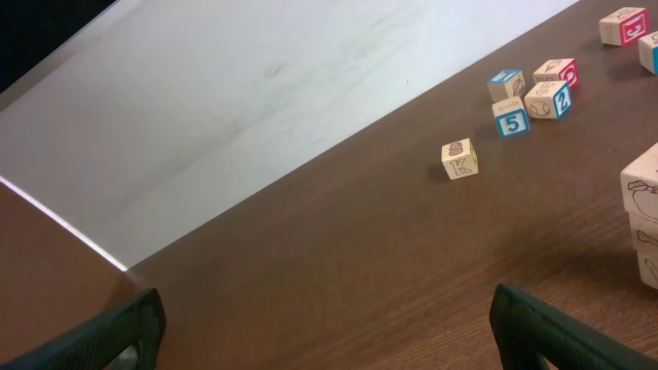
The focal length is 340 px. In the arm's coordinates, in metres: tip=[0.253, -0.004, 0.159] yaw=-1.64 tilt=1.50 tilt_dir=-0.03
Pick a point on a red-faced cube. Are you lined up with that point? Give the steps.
Red-faced cube: pixel (558, 70)
Spot straight below the gripper: below the image
Error right in the image ≈ 0.222 m
Error up in the image ≈ 0.321 m
Image right, in the arm's axes = (cos(yaw), sin(yaw)) = (cos(-1.64), sin(-1.64)) = (-0.069, -0.998)
Image up, in the arm's axes = (-sin(yaw), cos(yaw)) = (0.998, -0.069)
Move = error right × image right + error up × image up = 0.222 × (-0.069, -0.998) + 0.321 × (0.998, -0.069) = (0.305, -0.244) m
Goal = tip + move = (0.253, -0.004) + (0.305, -0.244) = (0.558, -0.248) m
Distance to move = √(0.305² + (-0.244)²) = 0.391 m
Lined up (within 0.02 m)? 0.391 ≥ 0.02, so no
